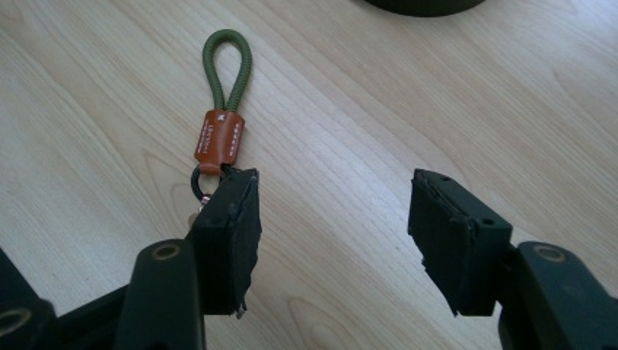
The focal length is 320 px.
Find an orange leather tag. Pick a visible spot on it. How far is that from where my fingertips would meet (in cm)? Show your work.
Where the fingertips would meet: pixel (333, 193), depth ≈ 11.2 cm
Orange leather tag: pixel (223, 123), depth ≈ 19.2 cm
Forward = object depth - fingertip depth = 19.2 - 11.2 = 8.0 cm
Right of the fingertips ≈ -6.0 cm
Down from the fingertips ≈ -3.8 cm
Total distance = sqrt(forward^2 + right^2 + down^2) = sqrt(8.0^2 + (-6.0)^2 + (-3.8)^2) = 10.7 cm
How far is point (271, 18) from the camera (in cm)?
22.5
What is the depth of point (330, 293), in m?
0.185
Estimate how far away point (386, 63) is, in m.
0.216
